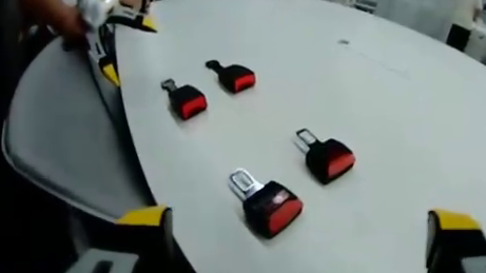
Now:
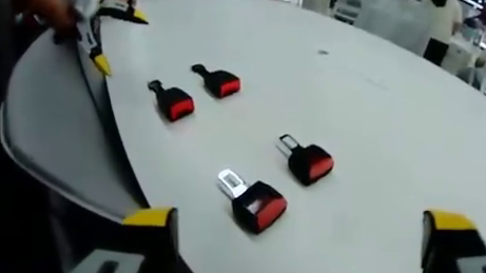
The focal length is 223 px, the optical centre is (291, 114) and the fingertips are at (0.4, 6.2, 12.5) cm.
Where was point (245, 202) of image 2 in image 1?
[256, 204]
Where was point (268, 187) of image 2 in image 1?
[281, 187]
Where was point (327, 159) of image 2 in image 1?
[347, 155]
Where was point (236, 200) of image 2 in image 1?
[247, 202]
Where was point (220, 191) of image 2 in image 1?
[232, 192]
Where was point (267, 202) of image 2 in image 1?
[280, 204]
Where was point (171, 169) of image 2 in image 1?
[182, 170]
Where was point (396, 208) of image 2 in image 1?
[420, 206]
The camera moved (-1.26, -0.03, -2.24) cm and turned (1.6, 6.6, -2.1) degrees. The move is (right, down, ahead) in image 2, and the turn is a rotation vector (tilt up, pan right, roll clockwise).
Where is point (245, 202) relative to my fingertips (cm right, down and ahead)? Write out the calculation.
Same point in image 1: (256, 204)
Lens distortion: small
With the camera's turn undone = (256, 204) rotated by (-1.6, -6.6, 2.1) degrees = (225, 212)
Parallax in x = 225 - 245 = -20 px
Pixels from centre = 225 - 291 = -66 px
Depth = (focal length * move right - pixels from centre * move ahead) / parallax = (223 * (-1.26) - (-66) * (-2.24)) / (-20) = (-280.98 - 147.84) / (-20) = -428.82 / (-20) = 21.4 cm
Right of the camera ~ -4.7 cm
Down from the camera ~ 9.1 cm
Offset = (right, down, depth) - fingertips = (-4.7, 9.1, 21.4) - (0.4, 6.2, 12.5) = (-5.1, 2.9, 8.9) cm
If I closed now, would that point be between the fingertips? no
